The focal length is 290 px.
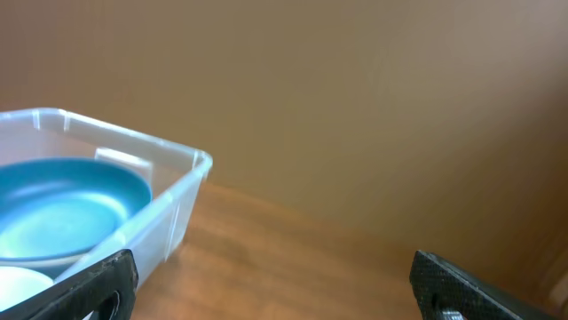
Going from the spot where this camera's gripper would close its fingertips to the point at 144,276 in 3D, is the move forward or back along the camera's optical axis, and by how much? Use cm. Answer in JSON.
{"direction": "forward", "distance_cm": 24.8}

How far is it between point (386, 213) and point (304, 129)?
10.09 inches

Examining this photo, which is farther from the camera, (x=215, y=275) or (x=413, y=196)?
(x=413, y=196)

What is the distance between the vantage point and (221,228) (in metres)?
0.51

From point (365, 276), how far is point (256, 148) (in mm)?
332

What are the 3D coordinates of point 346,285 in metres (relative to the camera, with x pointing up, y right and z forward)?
(-0.199, 0.102, 0.451)

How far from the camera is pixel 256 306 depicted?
14.36 inches

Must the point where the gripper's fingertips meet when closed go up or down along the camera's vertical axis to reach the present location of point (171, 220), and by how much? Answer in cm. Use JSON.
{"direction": "down", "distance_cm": 4.1}

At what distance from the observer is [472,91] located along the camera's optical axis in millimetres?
531

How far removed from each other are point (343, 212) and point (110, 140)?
47.2 cm

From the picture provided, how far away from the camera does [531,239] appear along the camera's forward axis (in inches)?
23.30

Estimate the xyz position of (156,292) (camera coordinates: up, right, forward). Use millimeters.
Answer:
(-160, -150, 345)

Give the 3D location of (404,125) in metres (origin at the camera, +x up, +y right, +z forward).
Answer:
(0.066, 0.243, 0.569)

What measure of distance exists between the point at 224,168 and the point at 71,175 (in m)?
0.30

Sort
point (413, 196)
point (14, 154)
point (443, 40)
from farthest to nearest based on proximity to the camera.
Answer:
point (413, 196)
point (443, 40)
point (14, 154)

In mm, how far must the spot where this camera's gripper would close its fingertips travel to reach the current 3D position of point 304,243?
459

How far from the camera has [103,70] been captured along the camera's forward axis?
636 millimetres

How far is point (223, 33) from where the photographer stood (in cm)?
57.3

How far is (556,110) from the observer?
519 mm

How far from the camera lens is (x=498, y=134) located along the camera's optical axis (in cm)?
54.6

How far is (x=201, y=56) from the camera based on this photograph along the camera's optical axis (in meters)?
0.59

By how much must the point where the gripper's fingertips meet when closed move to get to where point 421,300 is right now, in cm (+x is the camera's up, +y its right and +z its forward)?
(-1.0, 4.5, -0.4)

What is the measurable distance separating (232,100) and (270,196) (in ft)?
0.75

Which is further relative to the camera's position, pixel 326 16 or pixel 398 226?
pixel 398 226

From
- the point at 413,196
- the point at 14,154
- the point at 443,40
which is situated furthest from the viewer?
the point at 413,196

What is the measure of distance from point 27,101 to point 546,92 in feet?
3.62

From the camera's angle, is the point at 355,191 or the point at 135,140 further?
the point at 355,191
